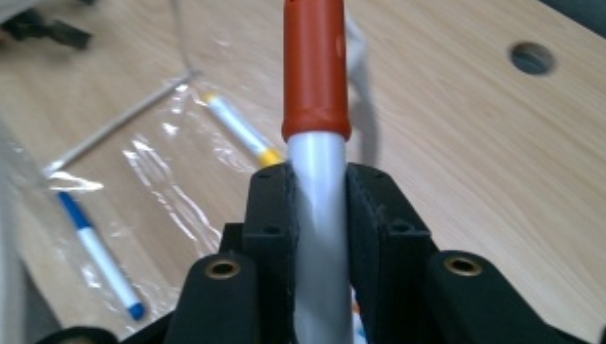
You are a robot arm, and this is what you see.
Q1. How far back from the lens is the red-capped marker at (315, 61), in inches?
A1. I'd estimate 5 in.

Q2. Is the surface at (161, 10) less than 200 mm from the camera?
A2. no

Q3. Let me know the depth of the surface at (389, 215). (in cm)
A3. It's roughly 8 cm from the lens.

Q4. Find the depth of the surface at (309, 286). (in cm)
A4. It's 10 cm away.

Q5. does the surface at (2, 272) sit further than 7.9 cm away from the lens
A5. yes

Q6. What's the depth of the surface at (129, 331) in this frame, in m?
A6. Estimated at 0.32 m.

